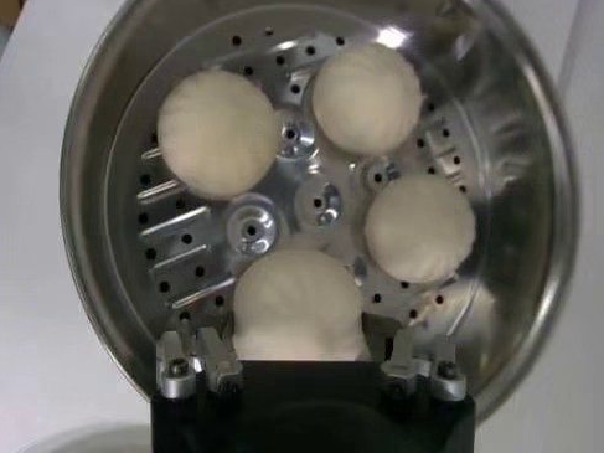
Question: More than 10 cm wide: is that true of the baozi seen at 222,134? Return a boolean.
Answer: False

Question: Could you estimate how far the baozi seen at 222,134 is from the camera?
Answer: 22.9 cm

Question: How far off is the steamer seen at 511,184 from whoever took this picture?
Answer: 28.1 cm

